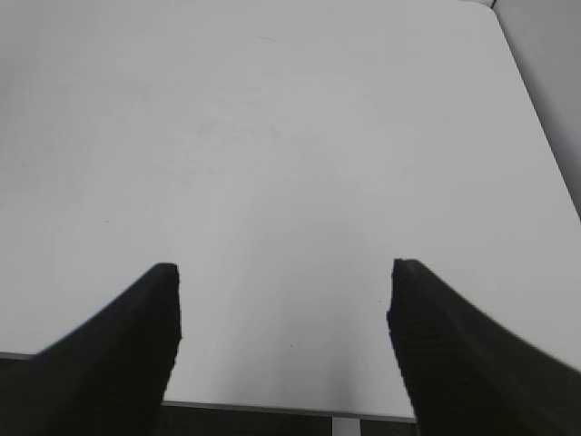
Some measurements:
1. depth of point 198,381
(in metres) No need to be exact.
0.32 m
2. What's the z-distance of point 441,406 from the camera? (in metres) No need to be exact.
0.09 m
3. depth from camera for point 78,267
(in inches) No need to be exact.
15 in
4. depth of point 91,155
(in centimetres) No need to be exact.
44 cm
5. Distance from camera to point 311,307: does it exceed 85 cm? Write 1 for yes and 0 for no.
0
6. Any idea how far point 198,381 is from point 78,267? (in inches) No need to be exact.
5 in
